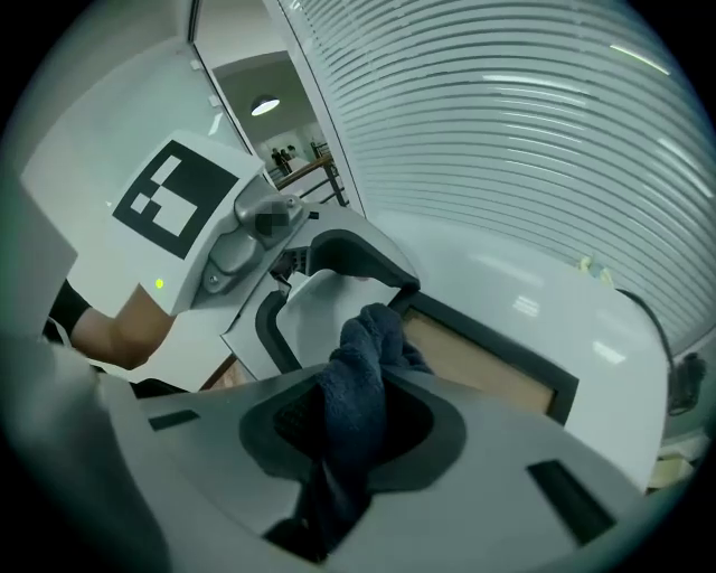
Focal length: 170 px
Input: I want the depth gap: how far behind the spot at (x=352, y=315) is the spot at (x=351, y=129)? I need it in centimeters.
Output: ~19.2 cm
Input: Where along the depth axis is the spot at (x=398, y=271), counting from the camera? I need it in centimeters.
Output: ~12.9 cm
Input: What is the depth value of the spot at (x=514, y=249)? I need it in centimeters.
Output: ~14.3 cm
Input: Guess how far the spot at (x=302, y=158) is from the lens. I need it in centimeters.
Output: ~245.2 cm
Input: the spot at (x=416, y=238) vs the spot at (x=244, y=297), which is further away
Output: The spot at (x=416, y=238)
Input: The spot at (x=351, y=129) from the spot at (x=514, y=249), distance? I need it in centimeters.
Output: ~45.7 cm
